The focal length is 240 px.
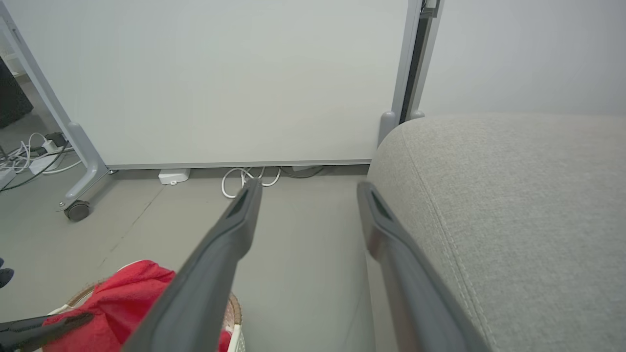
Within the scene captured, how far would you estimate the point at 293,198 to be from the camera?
29.50 inches

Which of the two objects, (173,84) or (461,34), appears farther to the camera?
(173,84)

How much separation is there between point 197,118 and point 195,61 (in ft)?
0.516

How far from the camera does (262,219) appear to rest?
26.78 inches

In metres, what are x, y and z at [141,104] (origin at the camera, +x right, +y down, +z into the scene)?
(-0.479, -0.196, 0.663)

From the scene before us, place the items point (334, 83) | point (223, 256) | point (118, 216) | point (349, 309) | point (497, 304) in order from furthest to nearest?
point (118, 216), point (334, 83), point (349, 309), point (497, 304), point (223, 256)

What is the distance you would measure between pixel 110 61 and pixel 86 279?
0.546 metres

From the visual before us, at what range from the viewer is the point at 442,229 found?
0.223m

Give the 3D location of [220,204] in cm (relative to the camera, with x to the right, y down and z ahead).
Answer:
(-27.8, 9.4, 73.4)

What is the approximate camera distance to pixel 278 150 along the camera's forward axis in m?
0.749

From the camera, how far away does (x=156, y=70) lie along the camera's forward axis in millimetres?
606

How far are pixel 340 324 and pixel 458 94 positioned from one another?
2.068 ft

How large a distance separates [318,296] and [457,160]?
392mm

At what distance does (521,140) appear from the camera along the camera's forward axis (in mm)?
291

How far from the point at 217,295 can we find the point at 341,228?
60.3 cm

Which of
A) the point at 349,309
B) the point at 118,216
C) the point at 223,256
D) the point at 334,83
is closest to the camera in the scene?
the point at 223,256

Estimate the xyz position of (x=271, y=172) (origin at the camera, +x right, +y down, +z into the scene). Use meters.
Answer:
(-0.142, -0.006, 0.850)

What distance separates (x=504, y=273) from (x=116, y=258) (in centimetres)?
78.0

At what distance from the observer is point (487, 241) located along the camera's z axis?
0.195 meters

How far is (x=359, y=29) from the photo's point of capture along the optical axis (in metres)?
0.540

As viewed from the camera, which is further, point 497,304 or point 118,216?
point 118,216

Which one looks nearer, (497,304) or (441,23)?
(497,304)

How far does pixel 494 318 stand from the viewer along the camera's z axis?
0.512 ft
